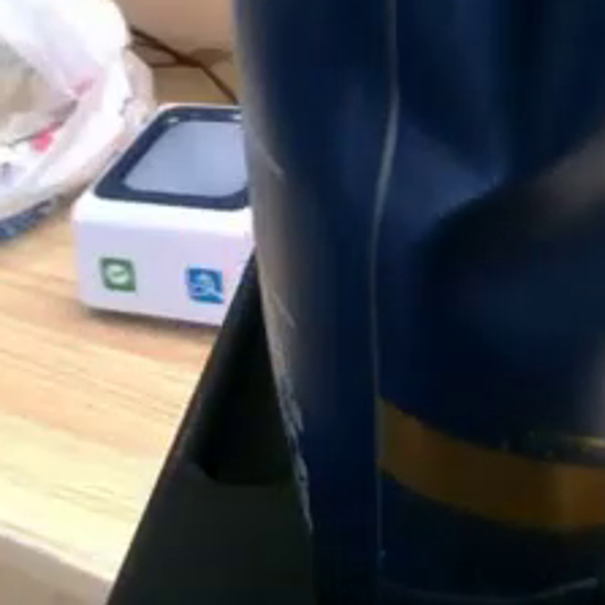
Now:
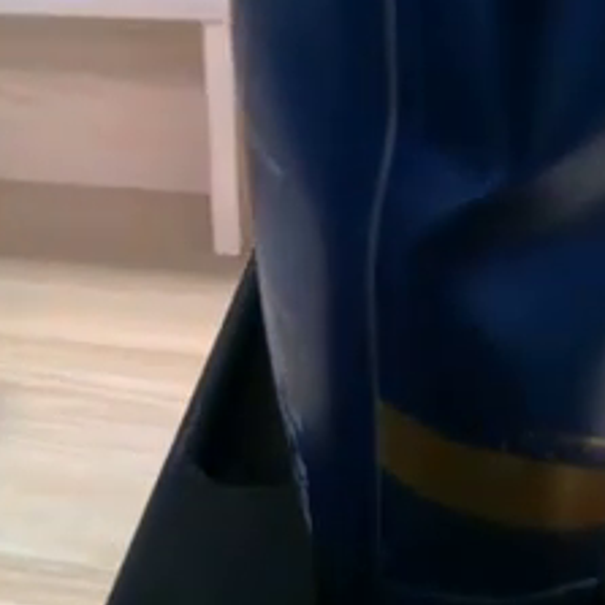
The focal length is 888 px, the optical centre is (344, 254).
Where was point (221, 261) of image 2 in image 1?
hidden
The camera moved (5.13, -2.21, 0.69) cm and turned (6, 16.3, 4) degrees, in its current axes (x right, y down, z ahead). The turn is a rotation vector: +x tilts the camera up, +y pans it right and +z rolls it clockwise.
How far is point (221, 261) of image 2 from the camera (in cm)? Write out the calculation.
Match in image 1: hidden, so can't triangulate
Estimated depth: about 57.9 cm
